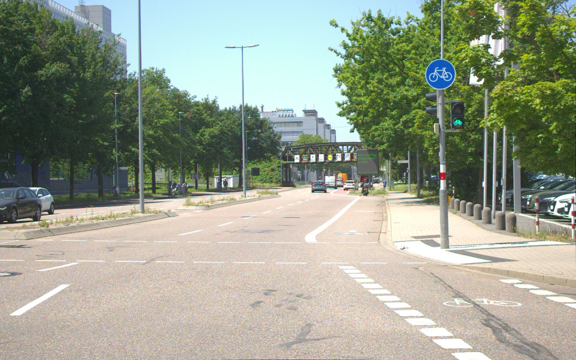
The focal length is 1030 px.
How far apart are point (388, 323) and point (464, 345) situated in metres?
1.49

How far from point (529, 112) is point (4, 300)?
12558 mm

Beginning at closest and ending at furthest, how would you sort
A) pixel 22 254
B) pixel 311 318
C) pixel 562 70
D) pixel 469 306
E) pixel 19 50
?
pixel 311 318, pixel 469 306, pixel 22 254, pixel 562 70, pixel 19 50

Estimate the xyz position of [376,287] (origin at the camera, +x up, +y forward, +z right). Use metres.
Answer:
(-1.47, 13.69, 1.20)

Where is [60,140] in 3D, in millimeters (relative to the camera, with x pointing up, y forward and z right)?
(2659, 77363, -16998)

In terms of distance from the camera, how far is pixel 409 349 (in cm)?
883

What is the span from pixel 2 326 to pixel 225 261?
26.1 ft

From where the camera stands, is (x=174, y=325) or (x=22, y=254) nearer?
(x=174, y=325)

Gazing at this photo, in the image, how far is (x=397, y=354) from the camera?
8619 mm

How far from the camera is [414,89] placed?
165 ft

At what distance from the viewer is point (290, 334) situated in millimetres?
9702

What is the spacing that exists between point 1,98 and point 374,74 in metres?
27.7

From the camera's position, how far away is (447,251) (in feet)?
65.1

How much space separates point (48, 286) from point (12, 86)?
62.1 metres

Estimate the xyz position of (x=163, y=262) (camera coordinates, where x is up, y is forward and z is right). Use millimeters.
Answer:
(-1472, 17775, -2114)

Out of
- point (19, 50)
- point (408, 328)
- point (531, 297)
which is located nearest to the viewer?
point (408, 328)

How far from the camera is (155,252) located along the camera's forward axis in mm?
20098

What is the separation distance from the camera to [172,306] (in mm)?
11821

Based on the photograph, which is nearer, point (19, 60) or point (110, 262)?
point (110, 262)

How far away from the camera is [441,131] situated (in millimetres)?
45142

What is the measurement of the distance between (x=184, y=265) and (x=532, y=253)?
630cm

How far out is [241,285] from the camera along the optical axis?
46.4 ft

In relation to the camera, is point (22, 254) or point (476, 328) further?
point (22, 254)
